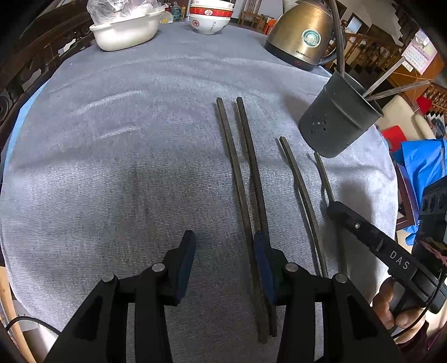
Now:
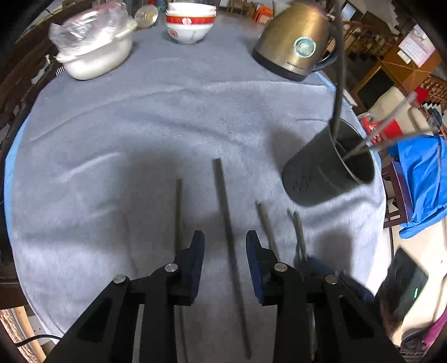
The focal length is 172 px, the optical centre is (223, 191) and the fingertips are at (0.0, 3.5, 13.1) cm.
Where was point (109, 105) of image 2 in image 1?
[133, 64]
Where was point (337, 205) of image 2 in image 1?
[354, 166]
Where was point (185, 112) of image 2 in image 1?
[205, 71]
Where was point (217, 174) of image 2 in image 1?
[239, 108]
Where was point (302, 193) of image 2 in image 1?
[320, 137]
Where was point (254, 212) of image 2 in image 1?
[275, 147]
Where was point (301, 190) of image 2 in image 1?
[319, 131]
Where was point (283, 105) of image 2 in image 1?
[294, 83]
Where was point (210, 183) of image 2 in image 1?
[231, 116]
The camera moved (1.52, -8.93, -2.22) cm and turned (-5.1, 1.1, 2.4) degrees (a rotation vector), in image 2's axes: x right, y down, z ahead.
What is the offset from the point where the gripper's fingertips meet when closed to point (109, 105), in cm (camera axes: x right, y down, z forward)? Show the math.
Match in image 1: (133, 64)
Lens distortion: too large to triangulate
Depth: about 19.9 cm
Right of the camera: about -17.8 cm
Down from the camera: about -13.5 cm
From the fingertips = (right, down, depth) - fingertips = (-17.8, -13.5, 19.9) - (0.0, 3.5, 13.1) = (-17.8, -17.0, 6.8) cm
Between the fingers? no
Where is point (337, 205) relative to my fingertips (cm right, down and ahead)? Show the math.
Match in image 1: (354, 166)
Lens distortion: too large to triangulate
Depth: about 22.8 cm
Right of the camera: about 18.2 cm
Down from the camera: about 2.2 cm
From the fingertips = (right, down, depth) - fingertips = (18.2, 2.2, 22.8) - (0.0, 3.5, 13.1) = (18.2, -1.3, 9.7) cm
Between the fingers? no
